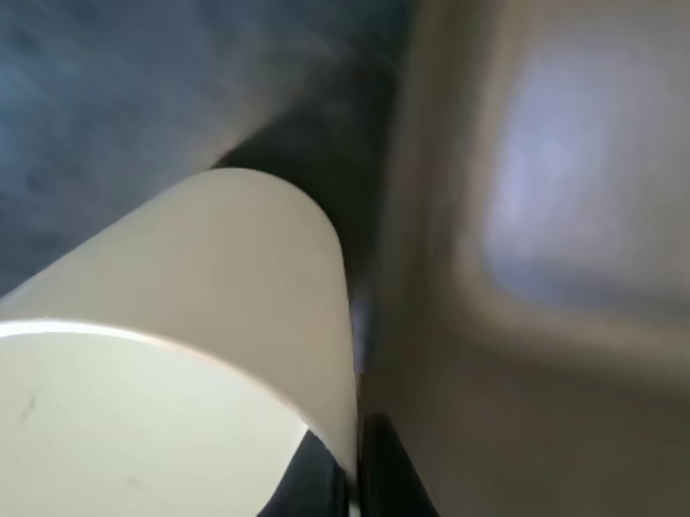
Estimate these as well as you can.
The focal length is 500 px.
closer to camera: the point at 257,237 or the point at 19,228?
point at 257,237
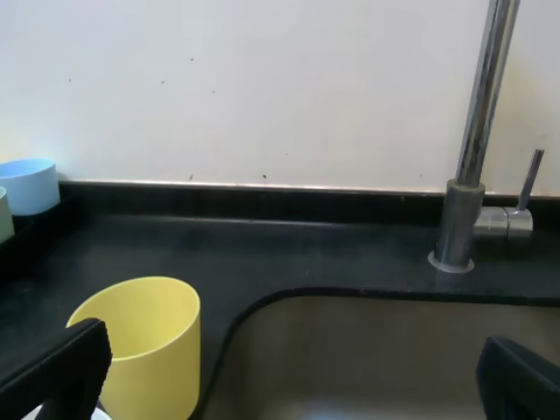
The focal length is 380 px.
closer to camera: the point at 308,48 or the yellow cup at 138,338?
yellow cup at 138,338
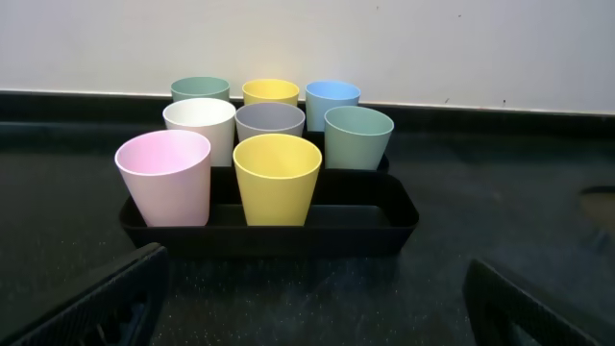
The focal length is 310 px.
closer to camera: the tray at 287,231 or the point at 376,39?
tray at 287,231
